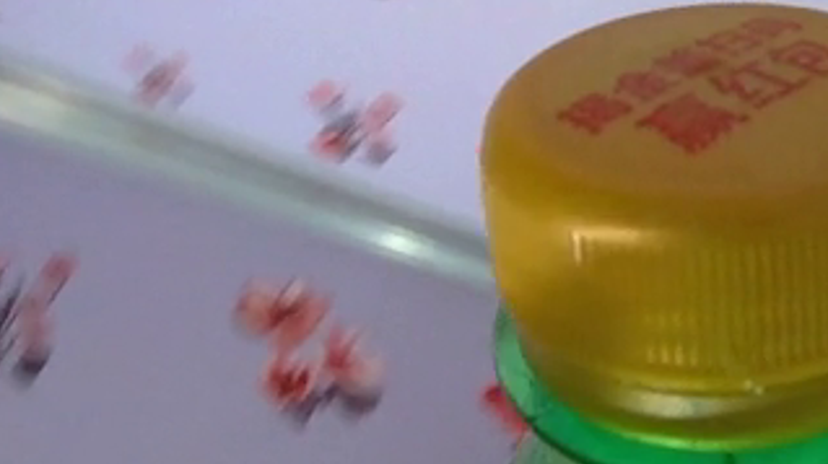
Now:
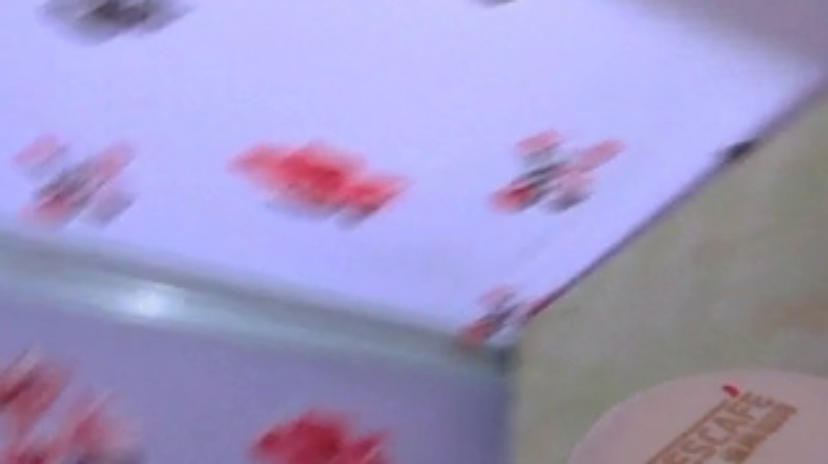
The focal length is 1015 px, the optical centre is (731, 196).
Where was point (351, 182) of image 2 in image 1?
hidden
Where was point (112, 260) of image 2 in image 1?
[378, 204]
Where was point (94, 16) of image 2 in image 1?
out of view
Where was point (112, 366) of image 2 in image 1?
[368, 301]
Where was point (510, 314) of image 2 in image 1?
hidden
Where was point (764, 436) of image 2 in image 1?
moved
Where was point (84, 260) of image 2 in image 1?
[352, 198]
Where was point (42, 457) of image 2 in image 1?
[301, 378]
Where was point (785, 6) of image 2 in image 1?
out of view
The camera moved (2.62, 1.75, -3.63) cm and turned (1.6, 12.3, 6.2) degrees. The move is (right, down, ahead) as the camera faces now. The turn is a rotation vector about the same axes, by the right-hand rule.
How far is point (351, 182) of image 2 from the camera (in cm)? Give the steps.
In image 1: hidden, so can't triangulate
Estimated depth ~ 76.7 cm
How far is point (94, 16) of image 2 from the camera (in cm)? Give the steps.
In image 1: out of view, so can't triangulate
Estimated depth ~ 60.6 cm
